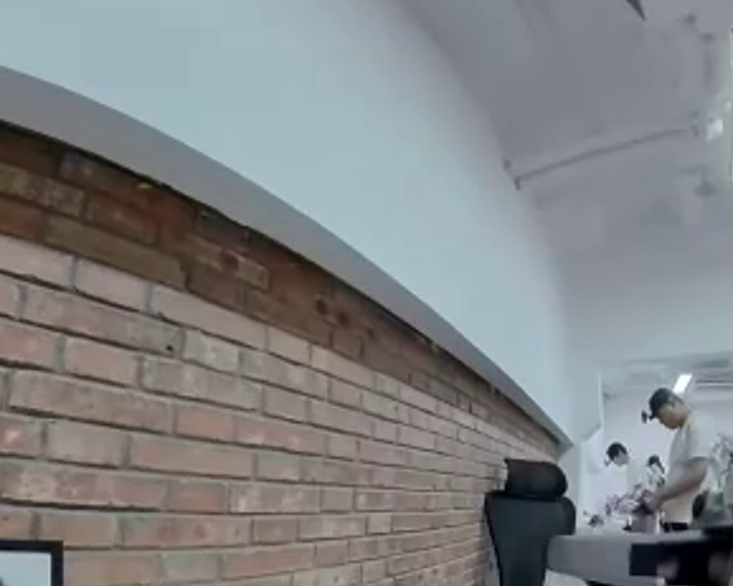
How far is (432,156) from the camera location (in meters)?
1.294

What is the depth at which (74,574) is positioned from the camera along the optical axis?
11.16 inches

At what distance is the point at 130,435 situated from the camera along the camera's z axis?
417 mm

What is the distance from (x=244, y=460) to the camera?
567 mm

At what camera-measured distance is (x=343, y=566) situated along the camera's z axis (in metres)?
0.705

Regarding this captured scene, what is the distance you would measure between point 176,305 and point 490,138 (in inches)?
86.38

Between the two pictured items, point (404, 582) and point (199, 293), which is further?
point (404, 582)

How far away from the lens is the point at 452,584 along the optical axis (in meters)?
1.140

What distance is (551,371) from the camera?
7.523 ft

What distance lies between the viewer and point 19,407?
0.306 m

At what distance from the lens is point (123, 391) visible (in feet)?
1.408

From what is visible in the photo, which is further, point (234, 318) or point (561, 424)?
point (561, 424)

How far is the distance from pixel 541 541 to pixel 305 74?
5.652 feet

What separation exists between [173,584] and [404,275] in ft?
2.459

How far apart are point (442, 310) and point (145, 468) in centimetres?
79.3

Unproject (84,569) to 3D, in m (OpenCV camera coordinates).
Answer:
(-0.330, 0.336, 0.297)

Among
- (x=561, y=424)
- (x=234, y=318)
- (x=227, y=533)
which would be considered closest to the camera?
(x=227, y=533)

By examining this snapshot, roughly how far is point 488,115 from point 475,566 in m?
2.409

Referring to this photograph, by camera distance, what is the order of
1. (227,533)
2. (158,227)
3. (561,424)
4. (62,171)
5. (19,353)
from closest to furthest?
(19,353), (62,171), (227,533), (158,227), (561,424)

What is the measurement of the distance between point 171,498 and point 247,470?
15.1 centimetres

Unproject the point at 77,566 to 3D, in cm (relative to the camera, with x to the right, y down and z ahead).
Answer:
(-33.6, 32.9, 29.0)

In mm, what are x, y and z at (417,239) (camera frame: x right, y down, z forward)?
(121, -127, 995)

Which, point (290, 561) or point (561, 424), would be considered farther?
point (561, 424)
